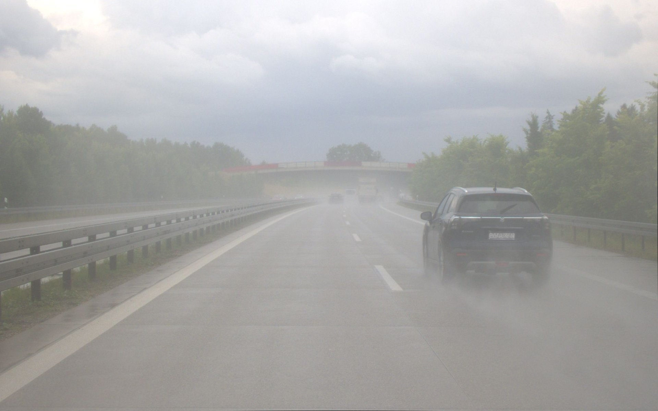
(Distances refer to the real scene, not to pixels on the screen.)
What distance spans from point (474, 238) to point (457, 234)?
0.83 ft

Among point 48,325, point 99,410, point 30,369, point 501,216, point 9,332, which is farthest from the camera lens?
point 501,216

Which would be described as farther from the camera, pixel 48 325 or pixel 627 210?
pixel 627 210

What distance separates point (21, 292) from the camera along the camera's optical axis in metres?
17.7

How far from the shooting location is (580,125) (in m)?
50.2

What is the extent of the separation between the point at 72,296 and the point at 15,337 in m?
3.99

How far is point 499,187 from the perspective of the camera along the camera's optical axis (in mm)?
16490

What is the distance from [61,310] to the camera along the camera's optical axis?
14.6 m

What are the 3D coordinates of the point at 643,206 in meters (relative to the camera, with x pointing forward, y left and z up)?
(41.82, -11.27, -0.18)

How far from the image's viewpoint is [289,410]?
313 inches

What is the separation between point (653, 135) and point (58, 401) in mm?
35451

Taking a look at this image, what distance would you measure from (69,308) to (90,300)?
145cm

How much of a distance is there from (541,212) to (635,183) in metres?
27.2

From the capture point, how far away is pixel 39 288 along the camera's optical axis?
17617 millimetres

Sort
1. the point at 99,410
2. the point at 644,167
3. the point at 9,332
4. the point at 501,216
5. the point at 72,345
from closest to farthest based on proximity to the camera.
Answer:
1. the point at 99,410
2. the point at 72,345
3. the point at 9,332
4. the point at 501,216
5. the point at 644,167

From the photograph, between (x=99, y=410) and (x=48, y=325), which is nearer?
(x=99, y=410)

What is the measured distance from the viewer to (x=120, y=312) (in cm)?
1434

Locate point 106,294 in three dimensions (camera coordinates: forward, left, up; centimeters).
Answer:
(1713, 321, -136)

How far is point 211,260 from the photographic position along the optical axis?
24.9m

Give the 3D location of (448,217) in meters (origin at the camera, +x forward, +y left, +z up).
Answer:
(16.55, -1.71, -0.22)

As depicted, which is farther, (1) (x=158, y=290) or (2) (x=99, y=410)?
(1) (x=158, y=290)

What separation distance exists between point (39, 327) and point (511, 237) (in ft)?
22.3

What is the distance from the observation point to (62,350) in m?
11.1
